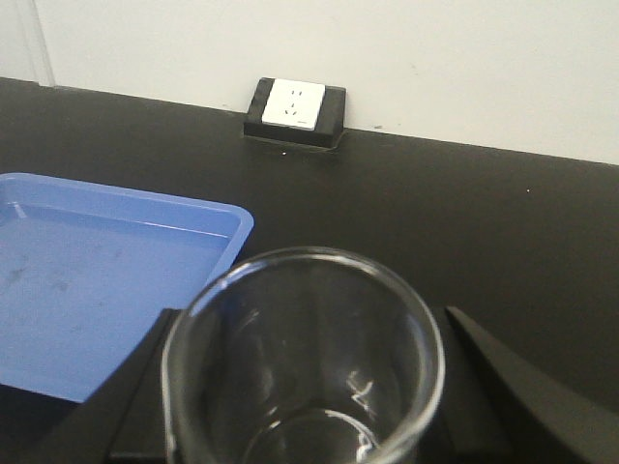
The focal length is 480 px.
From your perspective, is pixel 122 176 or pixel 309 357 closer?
pixel 309 357

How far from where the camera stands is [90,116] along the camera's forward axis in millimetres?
805

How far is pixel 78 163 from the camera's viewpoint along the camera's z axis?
66.6 cm

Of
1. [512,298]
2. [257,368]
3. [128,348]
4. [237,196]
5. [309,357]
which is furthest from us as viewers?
[237,196]

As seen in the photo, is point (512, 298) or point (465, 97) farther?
point (465, 97)

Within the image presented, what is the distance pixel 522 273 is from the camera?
1.652 ft

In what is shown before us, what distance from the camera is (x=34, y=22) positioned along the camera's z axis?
867 millimetres

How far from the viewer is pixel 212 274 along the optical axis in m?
0.448

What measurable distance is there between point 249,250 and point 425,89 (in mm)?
413

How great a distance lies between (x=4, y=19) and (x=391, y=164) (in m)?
0.766

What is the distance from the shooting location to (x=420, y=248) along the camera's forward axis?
53.3 cm

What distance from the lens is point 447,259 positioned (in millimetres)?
518

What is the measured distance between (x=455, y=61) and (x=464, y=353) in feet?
2.284

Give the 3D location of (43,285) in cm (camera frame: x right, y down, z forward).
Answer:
(-25.1, 6.6, 45.5)

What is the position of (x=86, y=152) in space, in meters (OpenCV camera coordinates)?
(-0.321, -0.092, 0.694)

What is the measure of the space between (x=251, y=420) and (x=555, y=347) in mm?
389

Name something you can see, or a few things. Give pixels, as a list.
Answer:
- beaker [305,388]

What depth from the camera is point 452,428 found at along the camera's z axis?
76 millimetres
